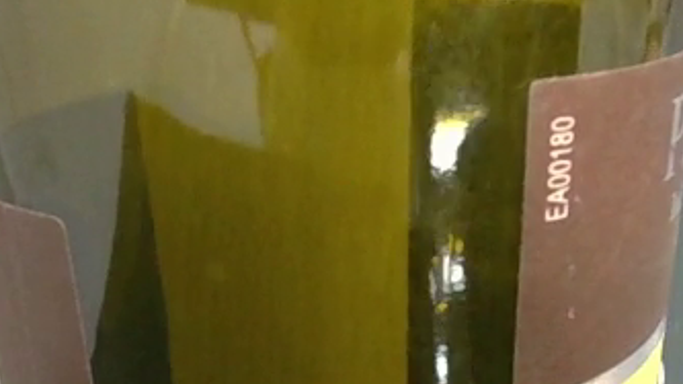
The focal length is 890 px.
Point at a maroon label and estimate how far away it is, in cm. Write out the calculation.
Location: (620, 111)
Opposite edges: (594, 377), (614, 70)
Size in the image = √((614 − 594)² + (377 − 70)²) = 308 px
Physical size ≈ 2.5 cm
Depth = focal length × physical size / size in the image = 890 × 2.5 / 308 = 7.2 cm
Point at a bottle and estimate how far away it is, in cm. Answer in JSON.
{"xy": [316, 44], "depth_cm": 6.0}
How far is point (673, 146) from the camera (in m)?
0.07
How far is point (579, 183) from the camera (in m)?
0.07
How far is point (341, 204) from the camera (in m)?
0.06
